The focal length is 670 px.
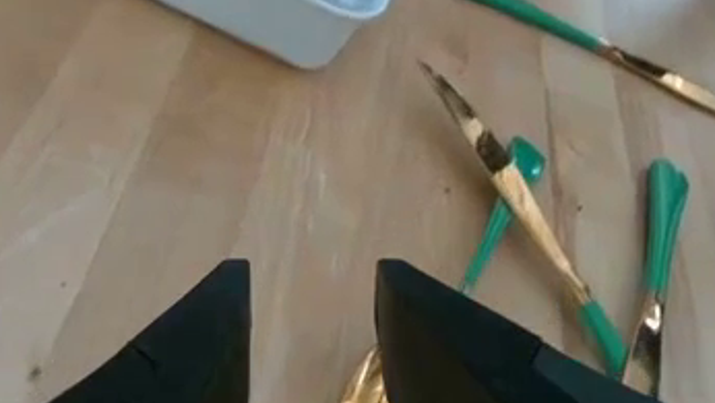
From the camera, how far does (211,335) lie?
75 millimetres

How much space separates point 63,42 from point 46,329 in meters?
0.133

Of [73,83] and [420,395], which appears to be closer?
[420,395]

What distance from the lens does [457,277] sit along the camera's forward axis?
0.942ft

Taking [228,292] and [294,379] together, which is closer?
[228,292]

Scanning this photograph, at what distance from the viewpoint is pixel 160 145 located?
0.265 meters

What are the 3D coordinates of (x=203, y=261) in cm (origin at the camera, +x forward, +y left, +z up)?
(24.4, 5.7, -2.2)

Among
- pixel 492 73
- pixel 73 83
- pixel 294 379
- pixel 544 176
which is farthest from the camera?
pixel 492 73

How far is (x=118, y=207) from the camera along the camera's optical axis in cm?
24.1

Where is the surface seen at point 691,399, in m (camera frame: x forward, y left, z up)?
(0.299, -0.134, -0.081)

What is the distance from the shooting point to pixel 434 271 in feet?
0.931

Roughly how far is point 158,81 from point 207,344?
0.232 meters

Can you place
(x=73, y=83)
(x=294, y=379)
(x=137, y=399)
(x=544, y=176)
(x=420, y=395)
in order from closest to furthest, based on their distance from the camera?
(x=137, y=399) → (x=420, y=395) → (x=294, y=379) → (x=73, y=83) → (x=544, y=176)

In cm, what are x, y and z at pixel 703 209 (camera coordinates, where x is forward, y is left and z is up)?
(37.8, -17.7, -0.4)

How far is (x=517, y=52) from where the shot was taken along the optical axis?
0.398 m

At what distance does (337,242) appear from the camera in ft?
0.894

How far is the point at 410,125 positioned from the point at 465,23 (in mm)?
100

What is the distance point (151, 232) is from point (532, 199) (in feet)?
0.556

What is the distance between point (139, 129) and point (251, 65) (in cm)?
6.9

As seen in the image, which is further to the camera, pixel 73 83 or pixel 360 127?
pixel 360 127

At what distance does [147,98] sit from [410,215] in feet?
0.405

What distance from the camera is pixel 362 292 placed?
264 millimetres

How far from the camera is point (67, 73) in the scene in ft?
0.872
